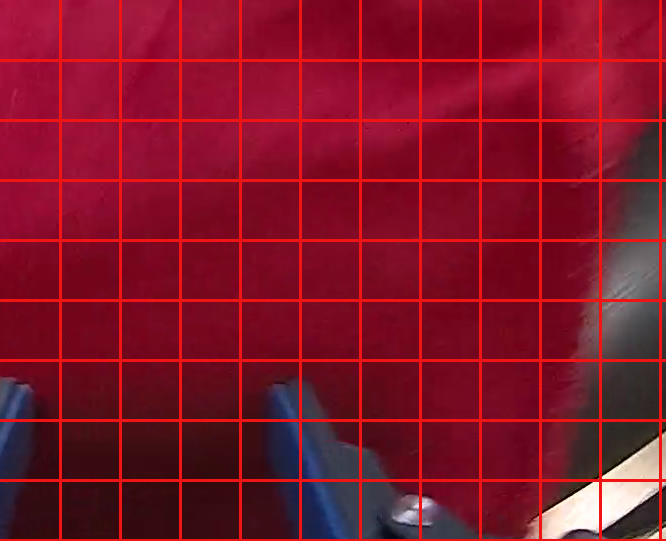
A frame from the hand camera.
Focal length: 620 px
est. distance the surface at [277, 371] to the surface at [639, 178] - 5 in.
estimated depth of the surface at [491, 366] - 5 in.
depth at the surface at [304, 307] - 5 in.
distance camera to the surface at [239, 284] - 5 in.
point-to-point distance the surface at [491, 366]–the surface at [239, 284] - 2 in.
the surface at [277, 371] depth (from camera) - 5 in.
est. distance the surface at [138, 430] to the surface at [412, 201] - 3 in.
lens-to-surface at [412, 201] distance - 5 in.
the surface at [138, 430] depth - 5 in.
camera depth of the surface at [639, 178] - 7 in.
